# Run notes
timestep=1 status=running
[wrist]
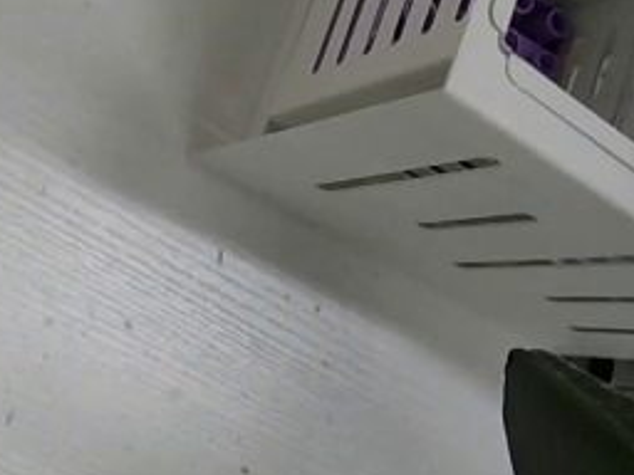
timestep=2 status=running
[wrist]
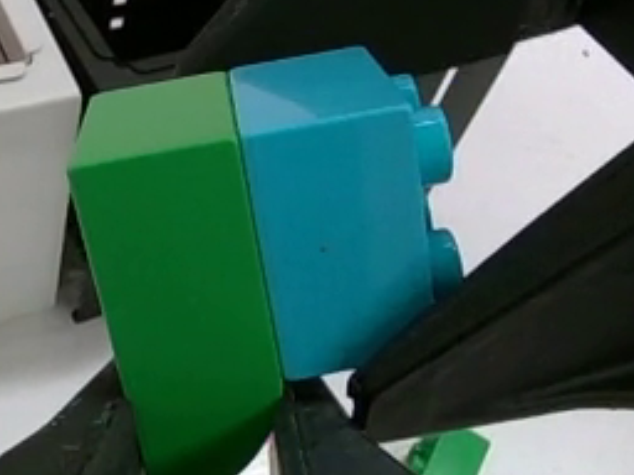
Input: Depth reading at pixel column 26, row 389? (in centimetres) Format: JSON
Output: {"result_cm": 37.3}
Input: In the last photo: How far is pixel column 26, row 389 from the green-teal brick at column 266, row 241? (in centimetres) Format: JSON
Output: {"result_cm": 29.0}
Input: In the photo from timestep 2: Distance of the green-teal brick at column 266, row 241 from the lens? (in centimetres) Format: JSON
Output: {"result_cm": 11.1}
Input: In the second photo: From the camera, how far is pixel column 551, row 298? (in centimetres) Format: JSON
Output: {"result_cm": 10.6}
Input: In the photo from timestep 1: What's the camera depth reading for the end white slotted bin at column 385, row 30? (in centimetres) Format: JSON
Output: {"result_cm": 27.0}
